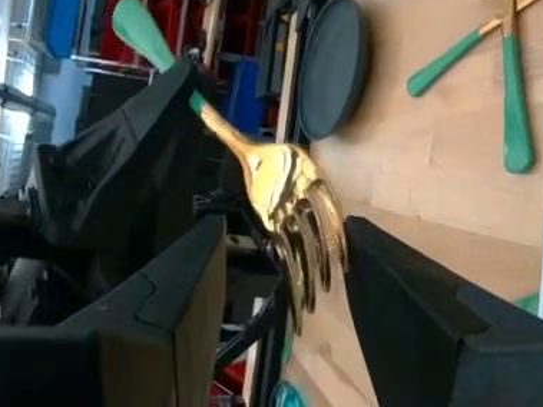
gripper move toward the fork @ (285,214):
0.0 cm to the right, 0.3 cm up and 0.3 cm forward
